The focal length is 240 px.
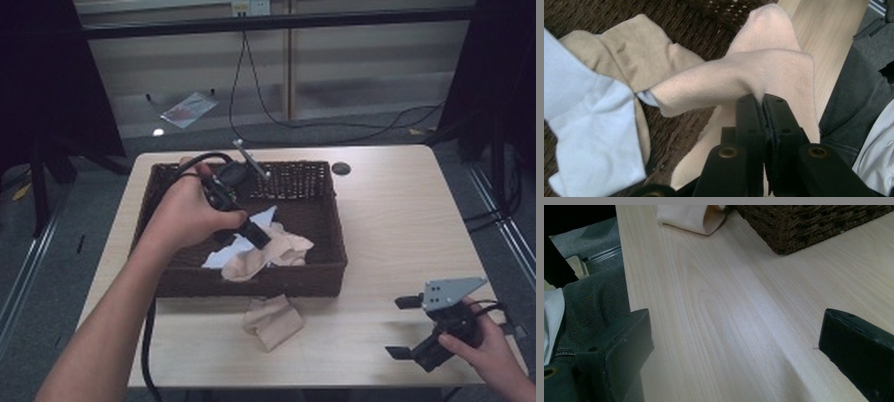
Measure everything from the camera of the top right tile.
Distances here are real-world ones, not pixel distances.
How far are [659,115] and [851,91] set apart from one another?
0.338 metres

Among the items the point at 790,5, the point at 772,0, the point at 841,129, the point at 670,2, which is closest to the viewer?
the point at 772,0

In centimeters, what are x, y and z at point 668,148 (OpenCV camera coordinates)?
(-5.9, 5.9, 28.7)

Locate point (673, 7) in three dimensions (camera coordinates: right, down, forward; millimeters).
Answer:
(-58, -118, 313)

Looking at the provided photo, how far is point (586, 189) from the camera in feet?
0.828

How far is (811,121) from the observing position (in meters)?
0.128

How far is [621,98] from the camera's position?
0.269m

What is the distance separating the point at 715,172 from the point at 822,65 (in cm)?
33.8

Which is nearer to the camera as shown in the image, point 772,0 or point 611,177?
point 772,0

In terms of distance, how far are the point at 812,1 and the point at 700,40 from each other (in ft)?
0.638

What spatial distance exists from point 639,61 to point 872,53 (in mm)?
1243

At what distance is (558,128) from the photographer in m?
0.261

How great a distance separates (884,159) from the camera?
36.1cm

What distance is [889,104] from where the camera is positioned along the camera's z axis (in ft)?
1.386

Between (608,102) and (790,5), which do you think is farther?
(790,5)

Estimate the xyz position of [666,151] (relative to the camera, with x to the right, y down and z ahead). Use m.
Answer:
(-0.061, 0.062, 0.287)

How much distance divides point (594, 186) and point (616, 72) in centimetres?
12.1

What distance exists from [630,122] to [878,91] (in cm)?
42.1

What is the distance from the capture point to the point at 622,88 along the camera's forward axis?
0.269 m

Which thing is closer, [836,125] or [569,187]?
[569,187]

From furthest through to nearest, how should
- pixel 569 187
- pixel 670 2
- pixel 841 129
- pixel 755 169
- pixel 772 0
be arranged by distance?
1. pixel 841 129
2. pixel 670 2
3. pixel 569 187
4. pixel 772 0
5. pixel 755 169

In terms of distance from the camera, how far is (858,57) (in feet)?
1.406

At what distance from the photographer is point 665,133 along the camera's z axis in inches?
11.44
